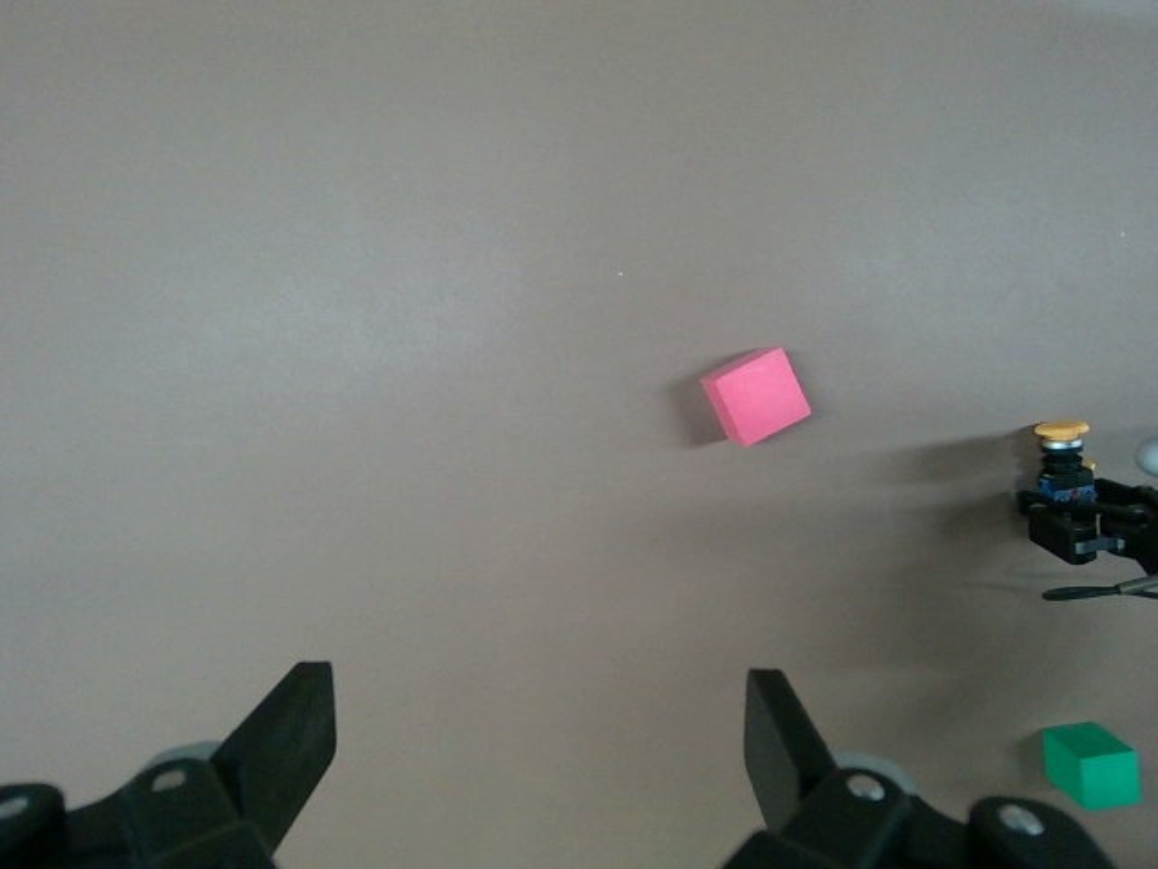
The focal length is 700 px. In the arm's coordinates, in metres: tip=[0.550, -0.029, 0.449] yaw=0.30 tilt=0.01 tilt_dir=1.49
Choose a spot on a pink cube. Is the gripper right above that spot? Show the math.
Pink cube: pixel (757, 399)
Going straight down, the gripper lands at: (571, 474)
Error right in the picture ~ 0.149 m
Error up in the picture ~ 0.064 m
Picture right, in the arm's axes = (cos(yaw), sin(yaw)) = (cos(0.30), sin(0.30)) = (0.955, 0.296)
Picture up, in the arm's axes = (-sin(yaw), cos(yaw)) = (-0.296, 0.955)
Move = error right * picture right + error up * picture up = 0.149 * (0.955, 0.296) + 0.064 * (-0.296, 0.955) = (0.123, 0.105) m
Goal = tip + move = (0.550, -0.029) + (0.123, 0.105) = (0.673, 0.076) m
Length of the move = sqrt(0.123**2 + 0.105**2) = 0.162 m
Lined up (within 0.02 m)? 0.162 >= 0.02, so no
